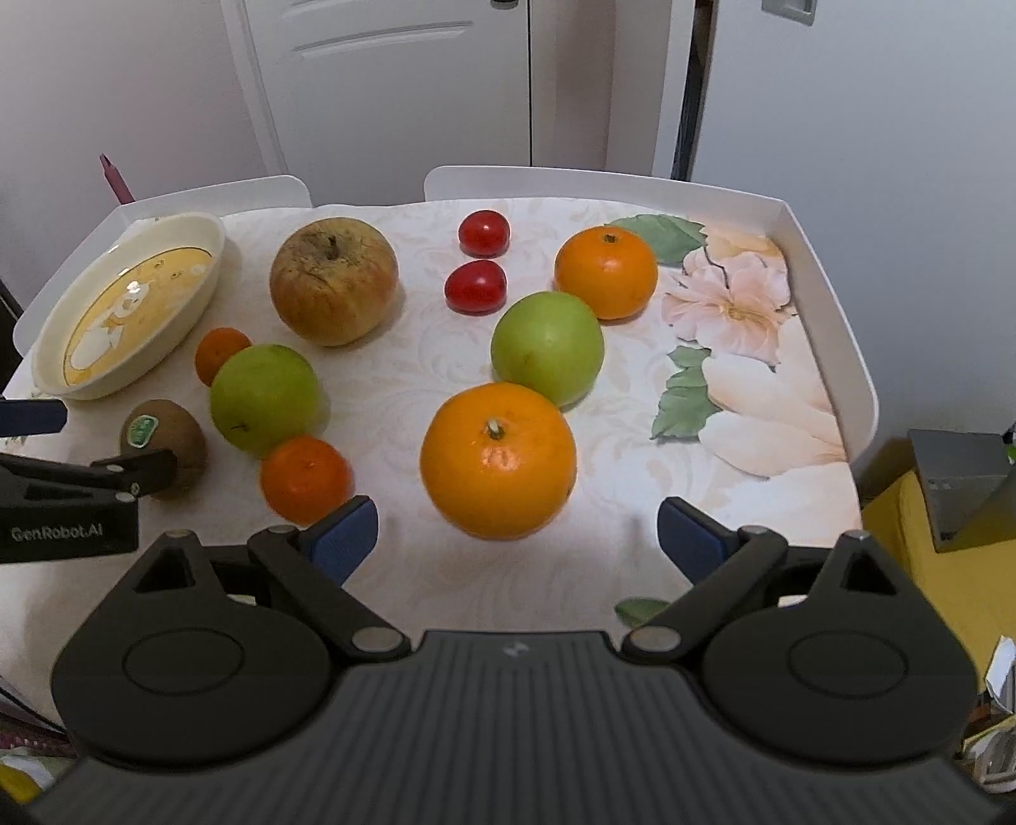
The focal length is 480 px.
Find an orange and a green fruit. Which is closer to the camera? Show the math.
Orange: pixel (499, 448), depth ≈ 16.2 cm
Green fruit: pixel (548, 342), depth ≈ 19.7 cm
Comparison: 16.2 < 19.7
Closer to the camera: orange
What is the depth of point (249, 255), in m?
0.321
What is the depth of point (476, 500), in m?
0.163
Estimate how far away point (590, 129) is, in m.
1.059
